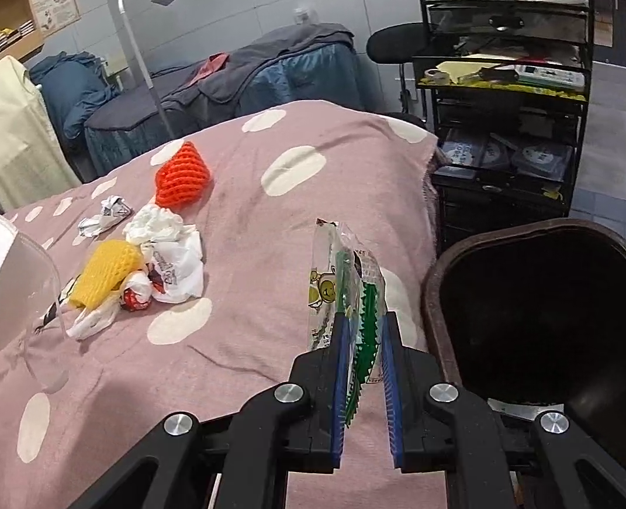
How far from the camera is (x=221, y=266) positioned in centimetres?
35.5

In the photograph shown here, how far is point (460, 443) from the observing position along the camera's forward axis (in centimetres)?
6.1

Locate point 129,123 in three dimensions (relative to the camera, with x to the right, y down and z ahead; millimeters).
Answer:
(-792, -530, 1305)

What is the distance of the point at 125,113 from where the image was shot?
4.581 feet

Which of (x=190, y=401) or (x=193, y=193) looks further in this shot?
(x=193, y=193)

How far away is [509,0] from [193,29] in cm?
187.2

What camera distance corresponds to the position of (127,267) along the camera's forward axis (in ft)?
1.076

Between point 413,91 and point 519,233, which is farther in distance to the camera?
point 413,91

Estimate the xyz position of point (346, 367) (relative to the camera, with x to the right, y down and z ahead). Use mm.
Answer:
(8, 30, 93)

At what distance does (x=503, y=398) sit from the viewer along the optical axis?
444mm

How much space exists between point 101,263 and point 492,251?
1.283ft

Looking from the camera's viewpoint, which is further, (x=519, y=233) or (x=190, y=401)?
(x=519, y=233)

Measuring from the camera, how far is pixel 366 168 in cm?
34.2

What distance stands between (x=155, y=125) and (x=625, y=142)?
2483mm

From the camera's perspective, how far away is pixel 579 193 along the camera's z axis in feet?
3.915

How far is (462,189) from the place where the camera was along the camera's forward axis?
716 millimetres

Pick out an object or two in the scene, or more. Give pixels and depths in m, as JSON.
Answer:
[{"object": "dark trash bin", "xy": [570, 361], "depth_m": 0.359}, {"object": "black trolley", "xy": [512, 103], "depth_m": 0.627}]

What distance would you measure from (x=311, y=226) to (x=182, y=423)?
232mm
